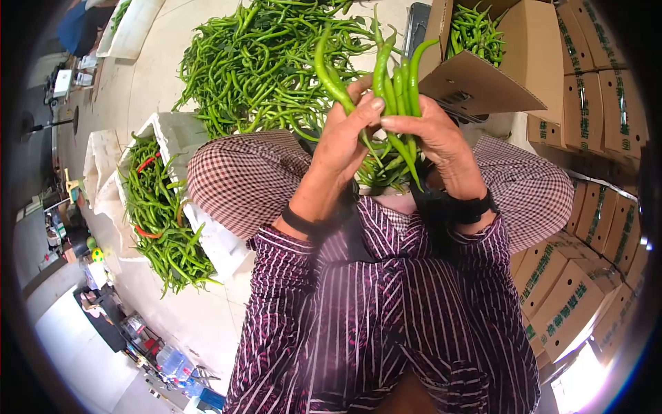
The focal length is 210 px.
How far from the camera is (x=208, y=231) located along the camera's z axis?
1.849 feet

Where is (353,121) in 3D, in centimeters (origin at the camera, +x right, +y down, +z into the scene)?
(2.4, -8.3, 22.7)

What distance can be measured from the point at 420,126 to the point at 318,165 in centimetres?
13.1

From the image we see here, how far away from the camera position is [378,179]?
0.647 metres

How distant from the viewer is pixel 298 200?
28.0cm

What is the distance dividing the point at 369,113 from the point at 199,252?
2.156 feet

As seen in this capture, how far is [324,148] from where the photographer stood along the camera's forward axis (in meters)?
0.245

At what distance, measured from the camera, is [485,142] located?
390 mm

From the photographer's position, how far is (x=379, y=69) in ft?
0.680

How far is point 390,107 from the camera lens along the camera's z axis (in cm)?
24.3

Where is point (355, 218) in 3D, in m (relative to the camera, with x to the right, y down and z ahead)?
(0.041, 0.041, 0.369)

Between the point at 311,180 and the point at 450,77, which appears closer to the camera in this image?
the point at 311,180

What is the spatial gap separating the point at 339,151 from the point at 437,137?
0.389 feet

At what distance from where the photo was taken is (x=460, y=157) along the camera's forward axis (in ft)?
0.757

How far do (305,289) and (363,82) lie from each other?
321 millimetres

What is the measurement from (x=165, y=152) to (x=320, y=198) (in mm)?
534

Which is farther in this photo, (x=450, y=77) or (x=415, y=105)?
(x=450, y=77)

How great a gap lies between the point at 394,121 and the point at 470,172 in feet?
0.398

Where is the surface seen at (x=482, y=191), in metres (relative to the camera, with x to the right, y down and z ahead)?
(0.208, -0.005, 0.240)

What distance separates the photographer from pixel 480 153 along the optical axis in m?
0.393
